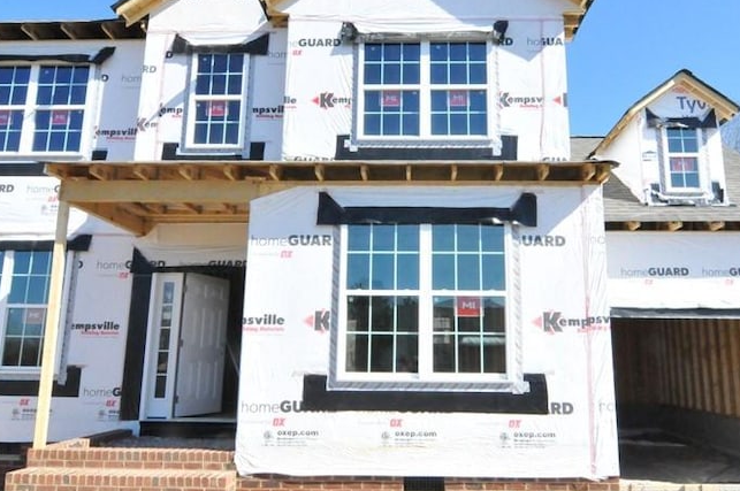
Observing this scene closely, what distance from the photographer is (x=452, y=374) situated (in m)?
7.82

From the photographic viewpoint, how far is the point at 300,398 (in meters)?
7.89

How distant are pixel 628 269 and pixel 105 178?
8322mm

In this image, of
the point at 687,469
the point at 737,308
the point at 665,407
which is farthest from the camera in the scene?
the point at 665,407

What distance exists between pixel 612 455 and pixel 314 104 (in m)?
6.42

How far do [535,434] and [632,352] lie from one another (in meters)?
11.1

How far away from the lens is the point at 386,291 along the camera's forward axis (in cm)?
809

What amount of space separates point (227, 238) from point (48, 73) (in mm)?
4620

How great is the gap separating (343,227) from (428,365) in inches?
86.2

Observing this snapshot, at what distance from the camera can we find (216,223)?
1044cm

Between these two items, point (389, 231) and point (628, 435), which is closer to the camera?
point (389, 231)

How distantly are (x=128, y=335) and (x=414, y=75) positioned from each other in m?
6.24

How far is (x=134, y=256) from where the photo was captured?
34.0ft

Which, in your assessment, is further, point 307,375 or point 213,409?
point 213,409

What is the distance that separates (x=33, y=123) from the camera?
11052mm

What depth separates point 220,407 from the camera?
11.4 m

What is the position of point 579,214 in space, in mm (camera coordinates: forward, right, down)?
(8055, 2881, -428)

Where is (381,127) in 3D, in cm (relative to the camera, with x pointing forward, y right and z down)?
(896, 19, -178)

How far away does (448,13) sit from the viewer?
919cm

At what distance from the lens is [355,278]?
8.16 metres

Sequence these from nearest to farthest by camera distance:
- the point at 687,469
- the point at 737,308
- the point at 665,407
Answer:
the point at 737,308
the point at 687,469
the point at 665,407

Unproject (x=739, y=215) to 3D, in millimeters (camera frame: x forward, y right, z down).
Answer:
(9952, 6376, -517)

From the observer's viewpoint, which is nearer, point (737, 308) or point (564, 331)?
point (564, 331)
